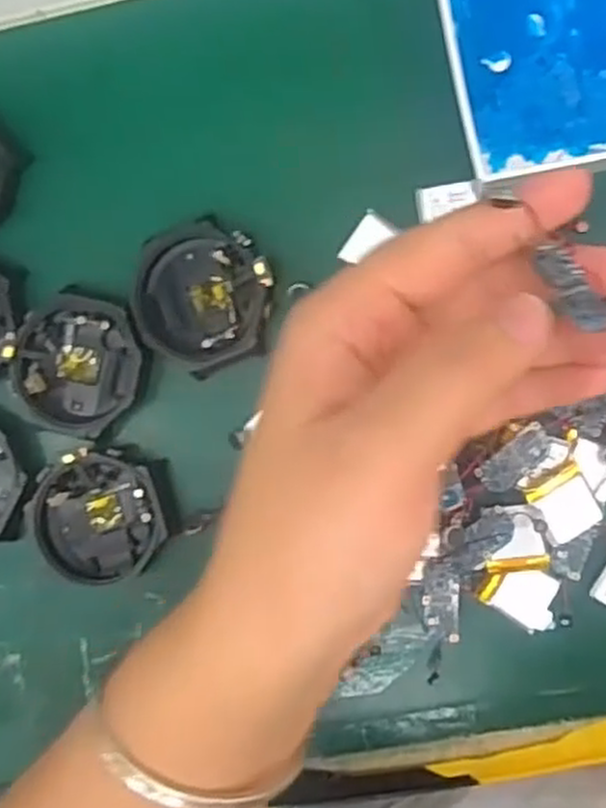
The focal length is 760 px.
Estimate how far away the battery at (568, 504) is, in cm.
26.0
